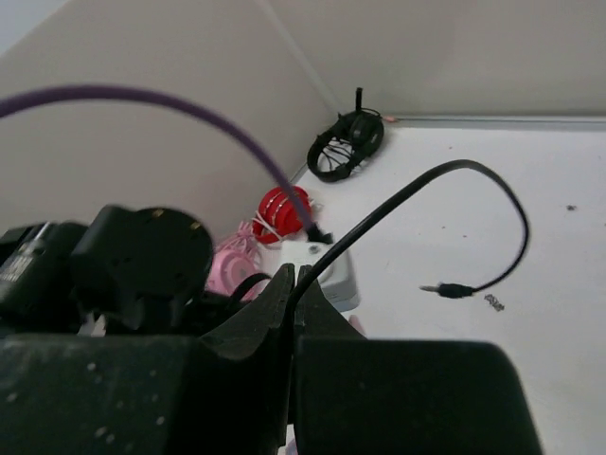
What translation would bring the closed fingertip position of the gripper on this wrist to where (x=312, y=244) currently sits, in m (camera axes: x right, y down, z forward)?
(0.007, -0.007, 0.085)

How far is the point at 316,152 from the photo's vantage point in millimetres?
894

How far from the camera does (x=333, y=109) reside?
1.041 m

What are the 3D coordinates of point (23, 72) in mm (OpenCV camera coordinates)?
(-500, -264, 638)

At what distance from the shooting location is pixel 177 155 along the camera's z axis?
82.2 cm

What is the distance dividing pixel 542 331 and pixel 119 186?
2.533 feet

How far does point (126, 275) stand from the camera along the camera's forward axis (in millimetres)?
179

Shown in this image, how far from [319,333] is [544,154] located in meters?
0.622

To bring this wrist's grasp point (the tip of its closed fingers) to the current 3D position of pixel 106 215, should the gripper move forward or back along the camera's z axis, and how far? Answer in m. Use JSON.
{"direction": "forward", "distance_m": 0.044}

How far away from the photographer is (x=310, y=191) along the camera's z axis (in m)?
0.862

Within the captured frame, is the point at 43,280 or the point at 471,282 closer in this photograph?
the point at 43,280

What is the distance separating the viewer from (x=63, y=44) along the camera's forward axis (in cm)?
66.3

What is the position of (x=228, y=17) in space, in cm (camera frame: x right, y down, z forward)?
(-18.5, -46.5, 82.7)

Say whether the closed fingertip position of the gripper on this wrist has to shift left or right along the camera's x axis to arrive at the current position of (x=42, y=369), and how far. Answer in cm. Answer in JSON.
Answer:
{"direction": "left", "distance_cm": 1.7}

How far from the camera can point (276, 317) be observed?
91 millimetres

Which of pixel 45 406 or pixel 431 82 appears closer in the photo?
pixel 45 406

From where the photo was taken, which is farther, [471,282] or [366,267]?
[366,267]

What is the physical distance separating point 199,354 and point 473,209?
605 millimetres

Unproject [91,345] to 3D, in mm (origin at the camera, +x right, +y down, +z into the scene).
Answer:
(-20, 11, 33)

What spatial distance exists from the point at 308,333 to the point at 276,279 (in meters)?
0.044

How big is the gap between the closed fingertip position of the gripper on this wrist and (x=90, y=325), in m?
0.164

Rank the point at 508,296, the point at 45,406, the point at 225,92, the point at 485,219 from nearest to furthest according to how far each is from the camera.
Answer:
1. the point at 45,406
2. the point at 508,296
3. the point at 485,219
4. the point at 225,92

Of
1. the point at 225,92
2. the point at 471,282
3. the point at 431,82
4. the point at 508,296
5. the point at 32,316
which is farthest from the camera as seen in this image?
the point at 225,92

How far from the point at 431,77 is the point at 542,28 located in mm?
225

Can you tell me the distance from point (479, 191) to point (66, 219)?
760mm

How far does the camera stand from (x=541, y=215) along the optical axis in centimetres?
50.9

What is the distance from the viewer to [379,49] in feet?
2.507
